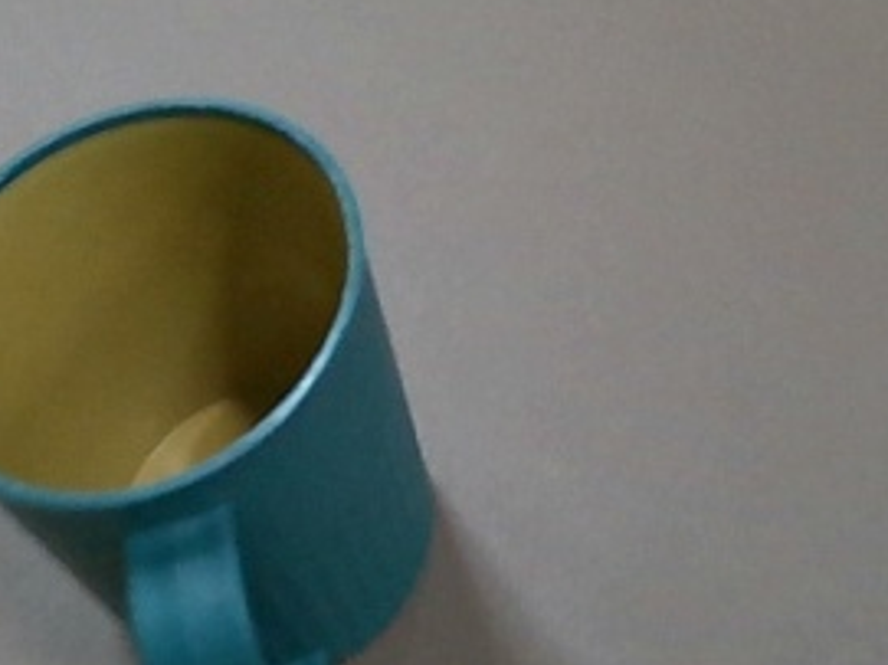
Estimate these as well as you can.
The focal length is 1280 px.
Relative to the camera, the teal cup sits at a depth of 27.9 cm.
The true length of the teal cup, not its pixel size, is 11.8 cm.
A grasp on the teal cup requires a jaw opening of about 6.8 cm.
